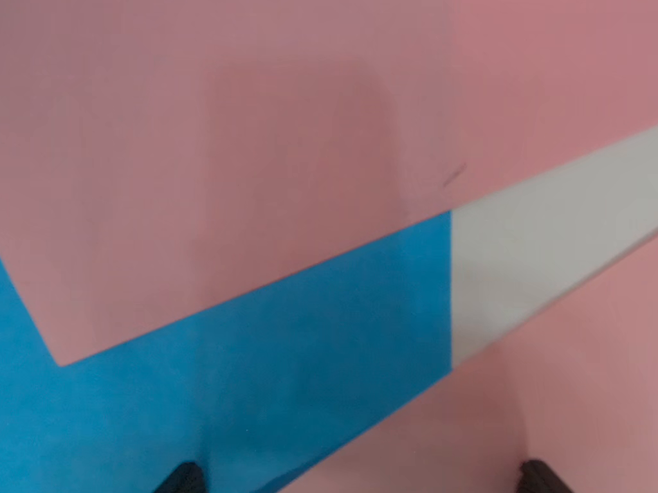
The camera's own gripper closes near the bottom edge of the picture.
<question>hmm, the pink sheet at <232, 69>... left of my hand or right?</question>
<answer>Pretty sure it's left.</answer>
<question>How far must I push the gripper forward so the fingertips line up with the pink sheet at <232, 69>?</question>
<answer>I'd say 0.029 m.</answer>
